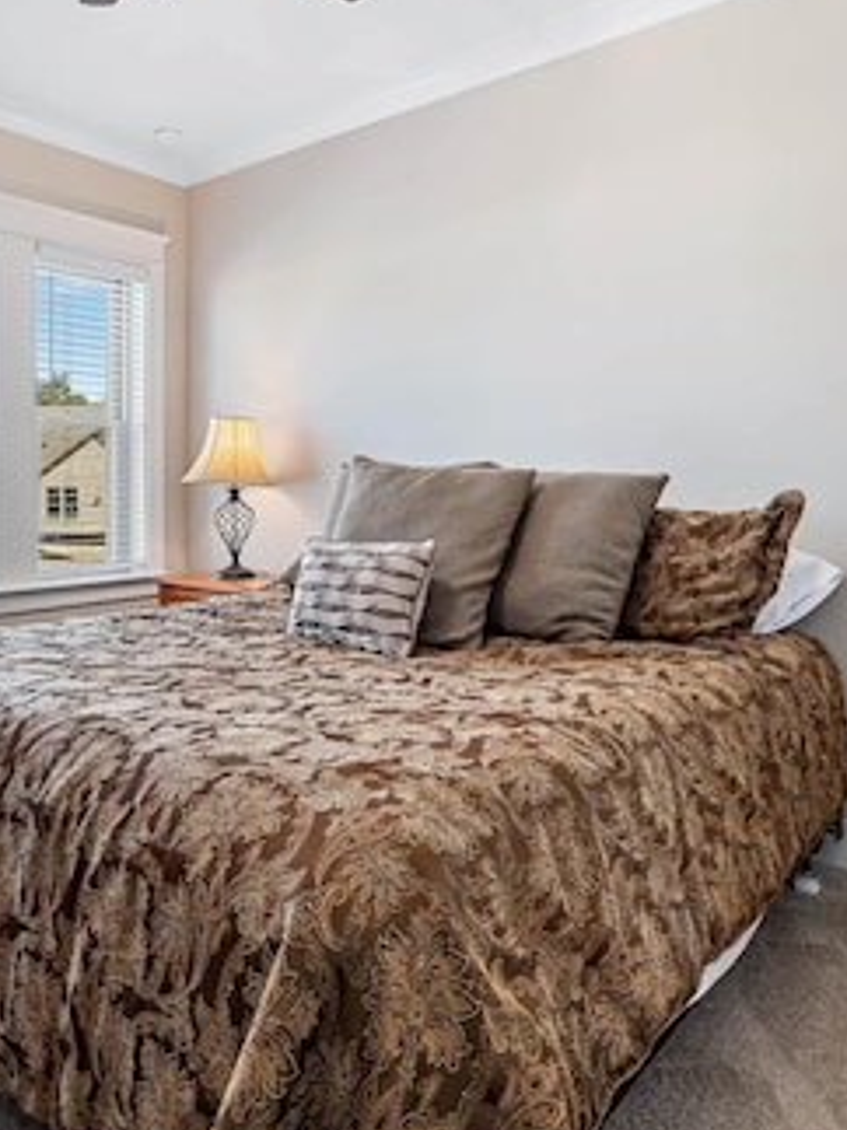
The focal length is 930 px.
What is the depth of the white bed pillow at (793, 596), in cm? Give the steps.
Opposite edges: (808, 552), (765, 634)
Physical span ~ 25.7 cm
Apparent span = sqrt((808 - 765)**2 + (634 - 552)**2) = 93 px
Distance from the camera = focal length * physical span / apparent span = 930 * 25.7 / 93 = 257.0 cm
